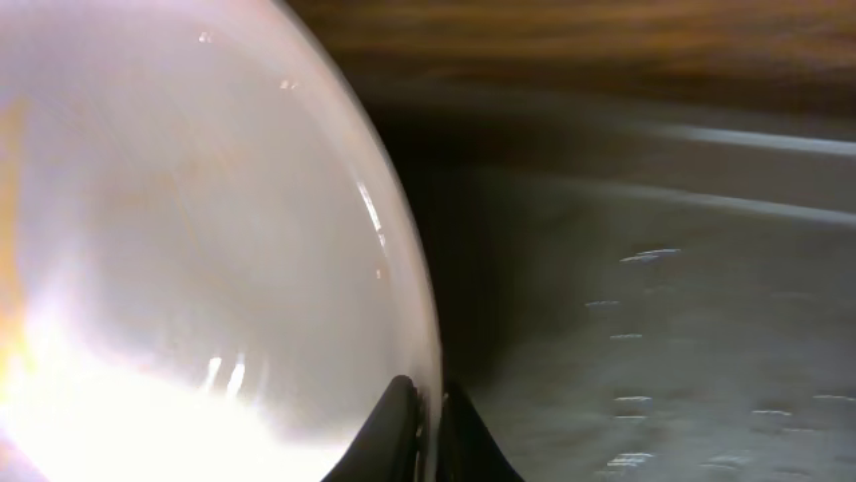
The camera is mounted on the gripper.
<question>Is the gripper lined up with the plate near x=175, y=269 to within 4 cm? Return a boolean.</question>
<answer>false</answer>
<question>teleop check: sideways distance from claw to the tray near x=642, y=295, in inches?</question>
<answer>Best guess: 2.0 in to the right.</answer>
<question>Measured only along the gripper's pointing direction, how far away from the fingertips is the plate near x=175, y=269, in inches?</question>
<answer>1.3 in ahead.</answer>
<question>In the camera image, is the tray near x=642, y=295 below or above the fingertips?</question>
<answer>The tray near x=642, y=295 appears above the fingertips in the camera image.</answer>
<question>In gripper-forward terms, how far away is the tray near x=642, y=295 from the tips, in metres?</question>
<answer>0.014 m or so.</answer>
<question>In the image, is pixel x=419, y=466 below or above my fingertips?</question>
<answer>In the image, pixel x=419, y=466 is below the fingertips.</answer>
